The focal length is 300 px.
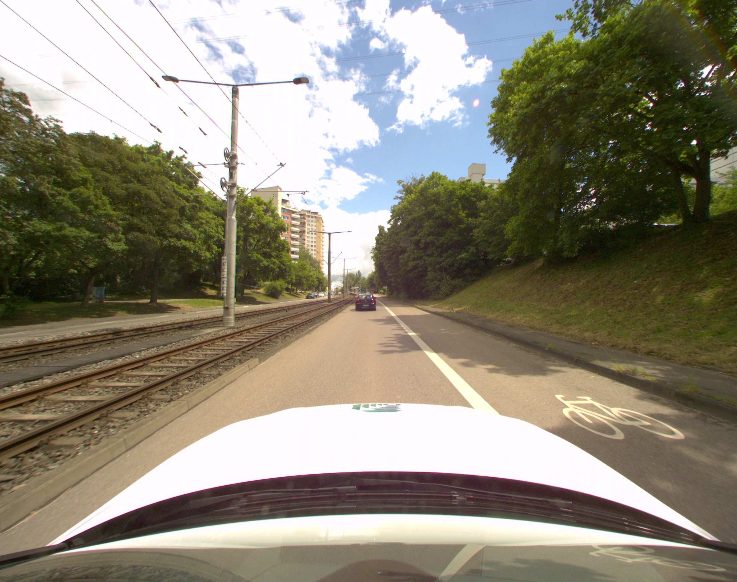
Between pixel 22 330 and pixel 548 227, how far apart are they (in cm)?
2644

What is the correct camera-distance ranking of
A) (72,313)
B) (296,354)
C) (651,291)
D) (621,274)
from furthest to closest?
(72,313), (621,274), (651,291), (296,354)

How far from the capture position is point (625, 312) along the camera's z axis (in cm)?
884

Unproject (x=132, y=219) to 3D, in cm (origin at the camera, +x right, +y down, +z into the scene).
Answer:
(-1441, -429, 1844)

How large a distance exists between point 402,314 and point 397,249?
71.5 feet

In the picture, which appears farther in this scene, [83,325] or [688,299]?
[83,325]

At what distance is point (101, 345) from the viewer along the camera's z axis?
8616mm

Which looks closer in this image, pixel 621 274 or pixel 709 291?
pixel 709 291

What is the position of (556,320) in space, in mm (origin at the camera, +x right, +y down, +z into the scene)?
(6679, 1032, 10523)

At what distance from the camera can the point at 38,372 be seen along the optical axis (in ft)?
18.2

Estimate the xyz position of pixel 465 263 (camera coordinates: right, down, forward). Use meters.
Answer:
(10.08, -2.77, 30.87)

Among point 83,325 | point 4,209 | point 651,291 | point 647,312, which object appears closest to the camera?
point 647,312

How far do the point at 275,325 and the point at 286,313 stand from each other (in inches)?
277

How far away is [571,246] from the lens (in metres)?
14.6

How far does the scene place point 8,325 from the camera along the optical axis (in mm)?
13761

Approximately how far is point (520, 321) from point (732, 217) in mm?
8247

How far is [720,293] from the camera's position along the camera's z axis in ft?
24.1

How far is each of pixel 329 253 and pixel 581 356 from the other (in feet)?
127

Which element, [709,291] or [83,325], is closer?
[709,291]

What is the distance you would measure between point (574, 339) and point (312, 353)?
7109 millimetres

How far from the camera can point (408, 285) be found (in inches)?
1893

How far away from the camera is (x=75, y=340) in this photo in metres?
9.43

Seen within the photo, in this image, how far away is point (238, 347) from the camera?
28.2 feet
